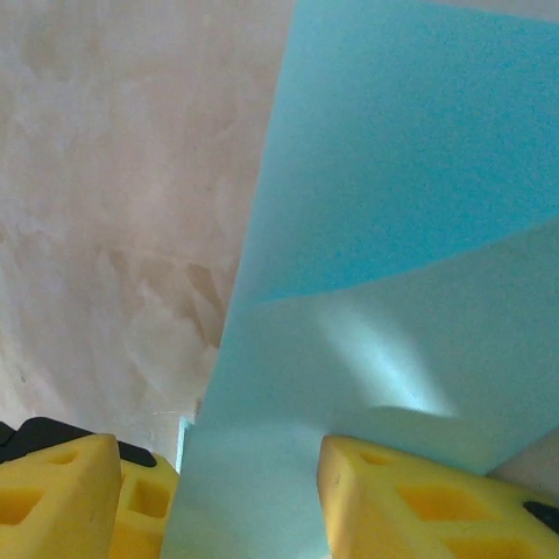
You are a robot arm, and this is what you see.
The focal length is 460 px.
(1) How far must the arm move sideways so the gripper is aligned with the paper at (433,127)?
A) left 0.031m
B) right 0.031m
Solution: B)
(2) Up or down from the gripper's aim in the wrist cam: how far to the paper?
A) down 0.064m
B) up 0.064m
Solution: B)
(3) Let me know the depth of the paper.
A) 0.068m
B) 0.047m
Solution: A)
